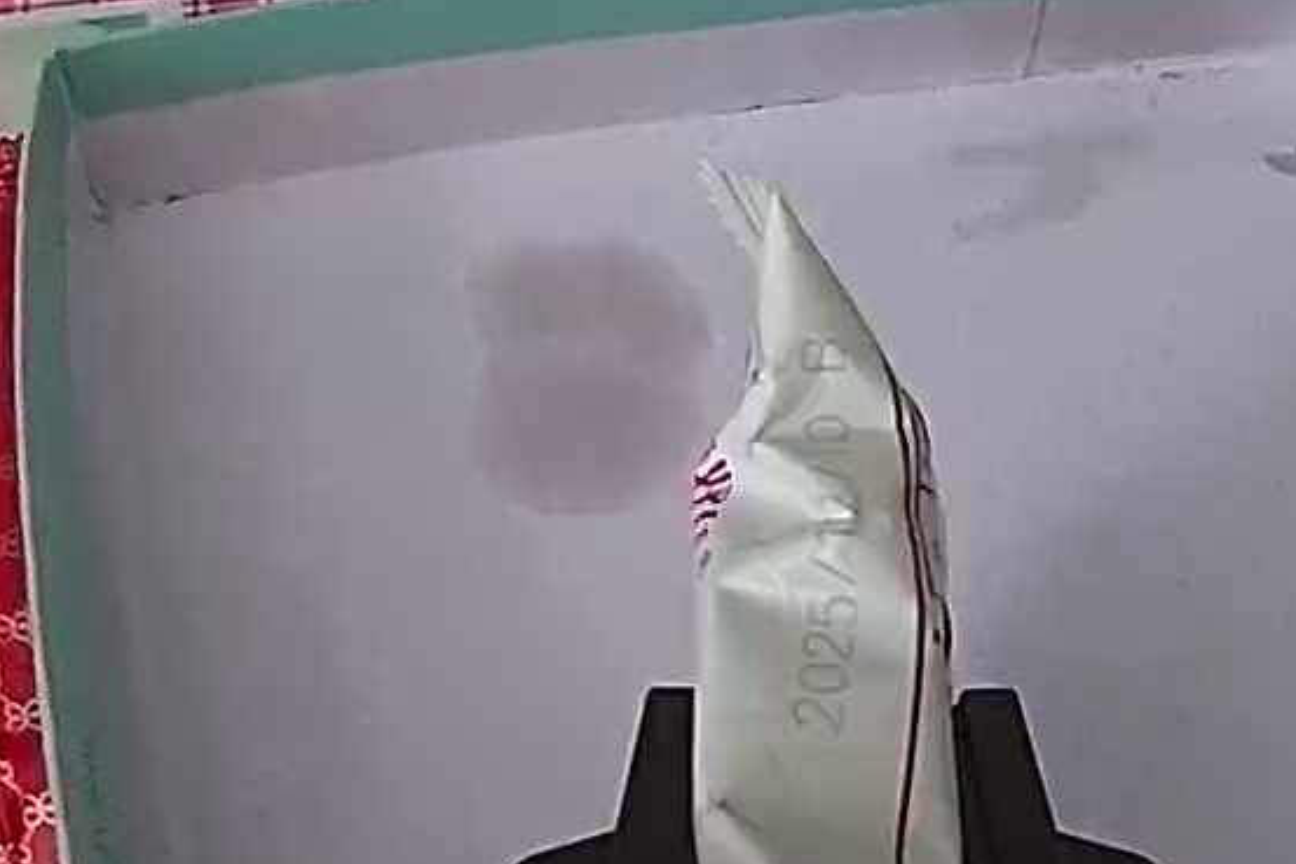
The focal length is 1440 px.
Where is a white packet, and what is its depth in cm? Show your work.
Position in the image: (826, 811)
Endpoints: (697, 756), (953, 750)
Size in pixels = √((953 - 697)² + (756 - 750)²) = 256 px
True size ≈ 1.7 cm
Distance = focal length · true size / size in pixels = 1440 · 1.7 / 256 = 9.6 cm
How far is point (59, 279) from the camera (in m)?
0.166
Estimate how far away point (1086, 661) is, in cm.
18.1
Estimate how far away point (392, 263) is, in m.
0.204
